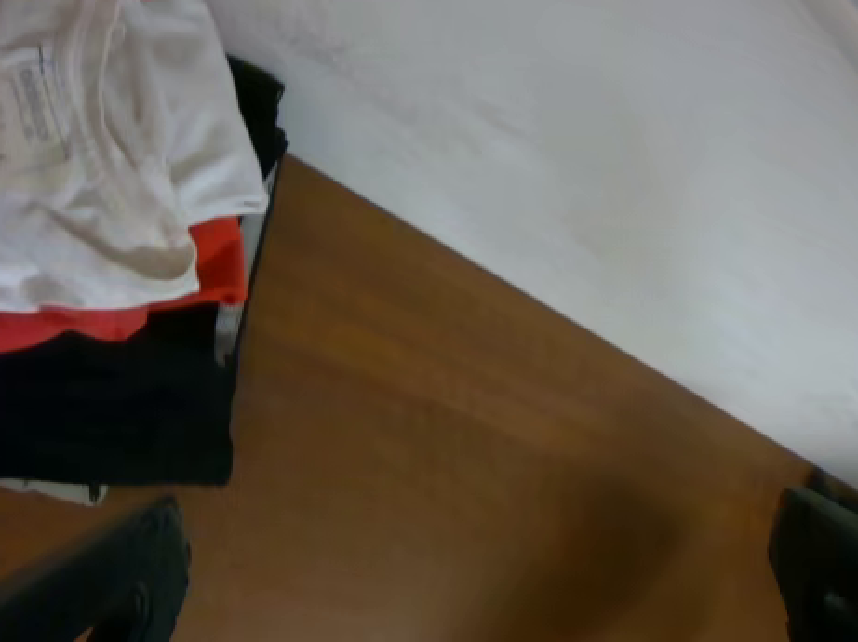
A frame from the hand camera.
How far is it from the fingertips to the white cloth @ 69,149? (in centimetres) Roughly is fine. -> 30
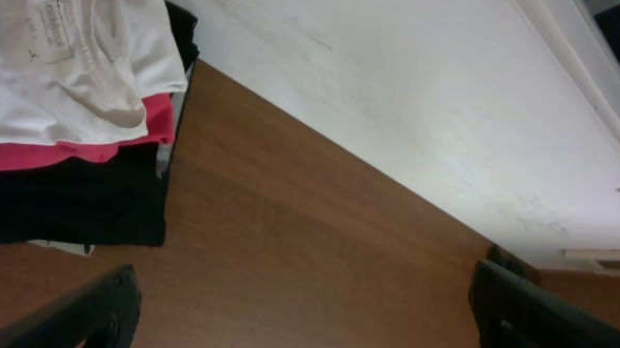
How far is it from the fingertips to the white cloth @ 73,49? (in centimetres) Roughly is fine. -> 30
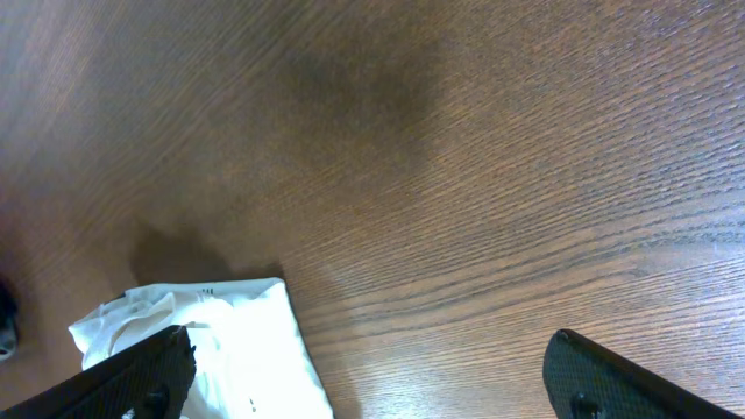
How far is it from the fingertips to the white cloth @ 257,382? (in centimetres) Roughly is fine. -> 22
